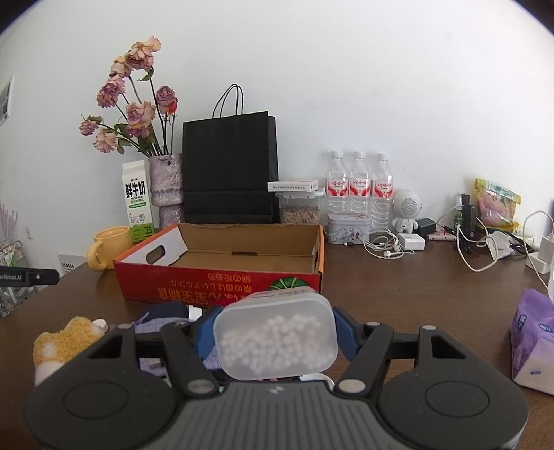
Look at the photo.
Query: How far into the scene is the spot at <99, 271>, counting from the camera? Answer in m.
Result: 0.471
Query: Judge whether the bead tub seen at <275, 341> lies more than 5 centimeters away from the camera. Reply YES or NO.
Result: YES.
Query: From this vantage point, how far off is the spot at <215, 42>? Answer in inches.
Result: 23.8
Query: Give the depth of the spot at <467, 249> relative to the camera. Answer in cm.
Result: 54.9
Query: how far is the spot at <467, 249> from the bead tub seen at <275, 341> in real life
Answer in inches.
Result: 26.4
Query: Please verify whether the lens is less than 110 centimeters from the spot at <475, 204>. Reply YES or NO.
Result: YES.
